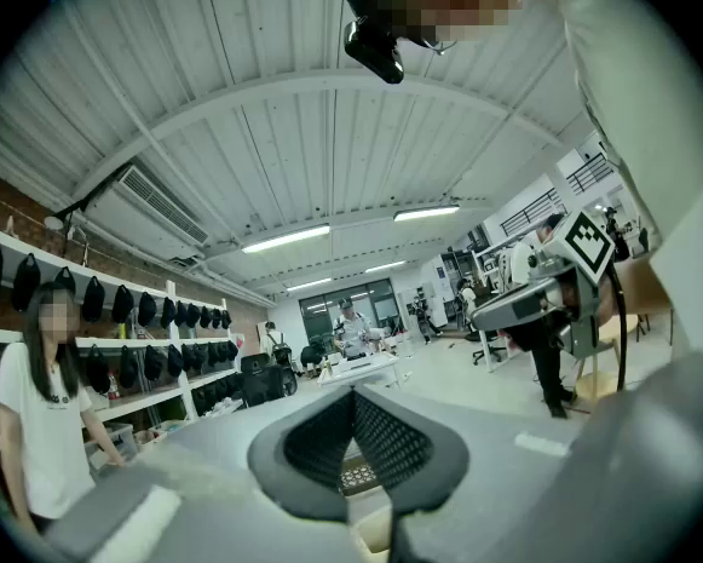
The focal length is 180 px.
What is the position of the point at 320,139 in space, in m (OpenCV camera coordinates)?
(-0.272, -1.292, 1.434)

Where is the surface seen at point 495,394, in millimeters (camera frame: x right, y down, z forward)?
(1557, 1172, 1467)

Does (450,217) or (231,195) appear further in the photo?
(450,217)

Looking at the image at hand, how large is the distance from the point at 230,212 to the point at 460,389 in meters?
3.551

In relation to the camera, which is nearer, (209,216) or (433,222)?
(209,216)

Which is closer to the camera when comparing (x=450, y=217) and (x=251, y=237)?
(x=251, y=237)

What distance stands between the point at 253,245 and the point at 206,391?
1.712m

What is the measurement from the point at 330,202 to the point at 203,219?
5.371ft

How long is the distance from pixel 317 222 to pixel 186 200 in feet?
5.508

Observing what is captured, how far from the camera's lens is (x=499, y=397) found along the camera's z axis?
1386mm

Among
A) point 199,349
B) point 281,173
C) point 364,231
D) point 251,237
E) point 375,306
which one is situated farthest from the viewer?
point 375,306

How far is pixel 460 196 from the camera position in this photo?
9.491 feet

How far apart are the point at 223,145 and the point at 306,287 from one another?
3.742 meters

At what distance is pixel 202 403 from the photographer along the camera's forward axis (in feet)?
3.704

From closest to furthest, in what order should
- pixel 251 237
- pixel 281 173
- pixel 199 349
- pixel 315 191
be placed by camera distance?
pixel 199 349 → pixel 281 173 → pixel 315 191 → pixel 251 237

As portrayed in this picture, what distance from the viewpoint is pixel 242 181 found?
5.168 ft

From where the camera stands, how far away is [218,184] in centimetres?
148.2

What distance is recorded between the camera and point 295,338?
4406 mm

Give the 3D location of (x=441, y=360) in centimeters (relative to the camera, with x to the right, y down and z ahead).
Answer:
(170.0, 146.2, 309.1)

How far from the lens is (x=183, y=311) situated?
1.313 meters

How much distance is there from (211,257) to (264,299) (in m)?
2.035

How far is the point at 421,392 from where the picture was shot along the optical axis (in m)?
2.140

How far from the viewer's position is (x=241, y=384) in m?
1.491
